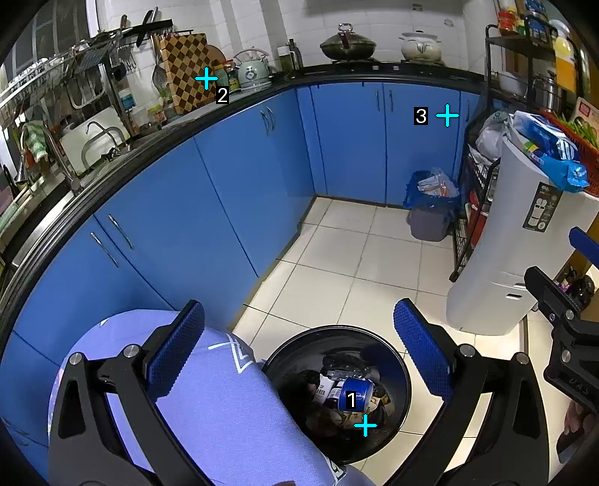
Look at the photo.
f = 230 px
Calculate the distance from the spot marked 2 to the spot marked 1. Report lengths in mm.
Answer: 1537 millimetres
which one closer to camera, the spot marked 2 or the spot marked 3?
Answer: The spot marked 3
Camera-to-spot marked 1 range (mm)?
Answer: 366 millimetres
